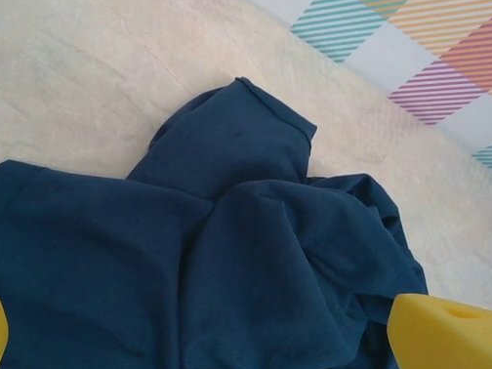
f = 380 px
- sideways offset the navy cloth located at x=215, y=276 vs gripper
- Right 0.5 inches.
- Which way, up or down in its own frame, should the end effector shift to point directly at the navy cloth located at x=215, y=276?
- Down.
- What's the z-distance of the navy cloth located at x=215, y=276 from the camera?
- 9.4 inches.
